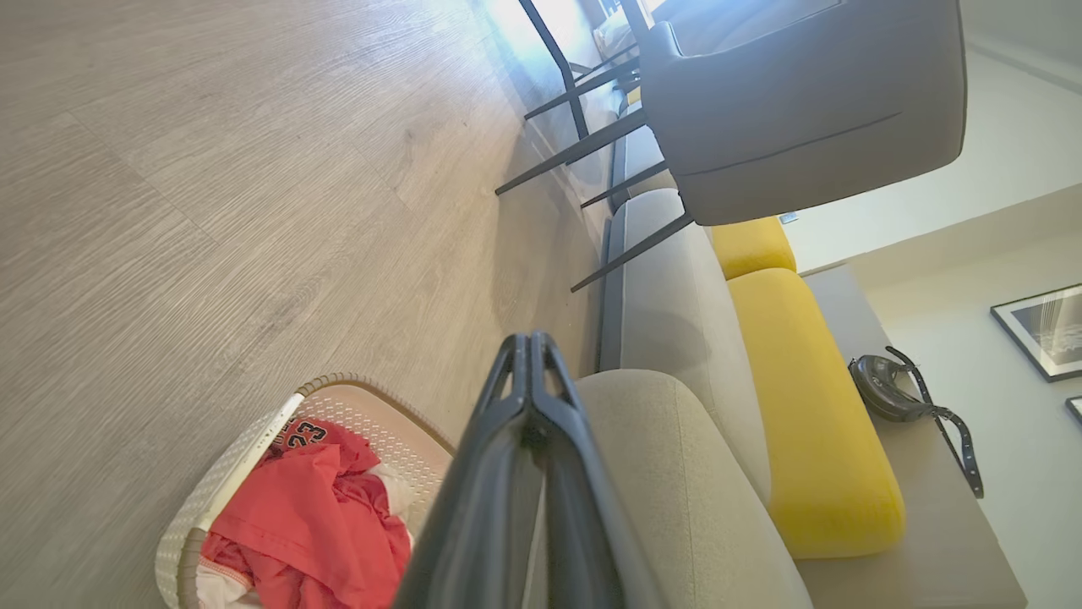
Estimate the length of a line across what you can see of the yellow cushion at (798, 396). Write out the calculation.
True size ~ 116.5 cm
Endpoints: (757, 271), (852, 556)
Apparent size = sqrt((852 - 757)**2 + (556 - 271)**2) = 300 px
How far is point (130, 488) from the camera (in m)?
0.340
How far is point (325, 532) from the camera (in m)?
0.380
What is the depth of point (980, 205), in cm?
206.0
